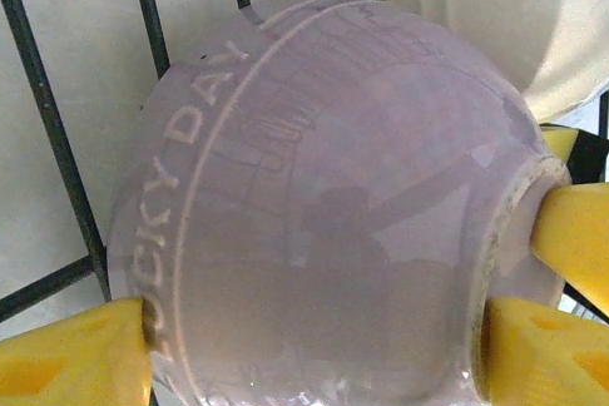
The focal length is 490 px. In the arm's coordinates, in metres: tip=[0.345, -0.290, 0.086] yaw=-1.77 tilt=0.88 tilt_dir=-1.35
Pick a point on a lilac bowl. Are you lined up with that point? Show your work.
Lilac bowl: pixel (321, 213)
Going straight down, the gripper lands at: (317, 327)
Gap right in the image ≈ -0.005 m
Gap up in the image ≈ 0.025 m
Image right, in the arm's axes = (cos(yaw), sin(yaw)) = (cos(-1.77), sin(-1.77)) = (-0.198, -0.980)
Image up, in the arm's axes = (-sin(yaw), cos(yaw)) = (0.980, -0.198)
Move = gap right × image right + gap up × image up = -0.005 × (-0.198, -0.980) + 0.025 × (0.980, -0.198) = (0.025, 0.000) m
Goal = tip + move = (0.345, -0.290) + (0.025, 0.000) = (0.370, -0.290) m
Length of the move = √(0.025² + 0.000²) = 0.025 m
Lined up (within 0.02 m)? 0.025 ≥ 0.02, so no
